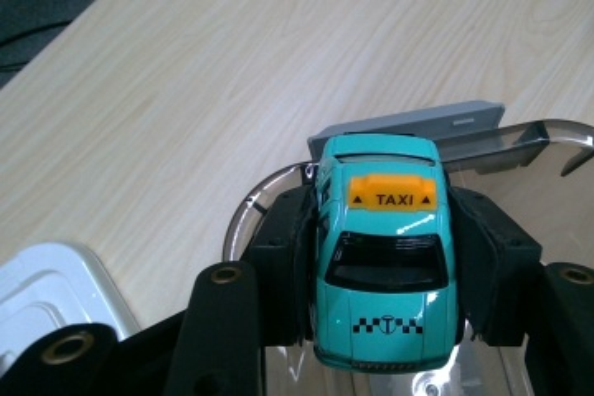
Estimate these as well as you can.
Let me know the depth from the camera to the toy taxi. 8.8 cm
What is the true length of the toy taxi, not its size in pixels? 6.6 cm
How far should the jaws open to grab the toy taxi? 3.4 cm
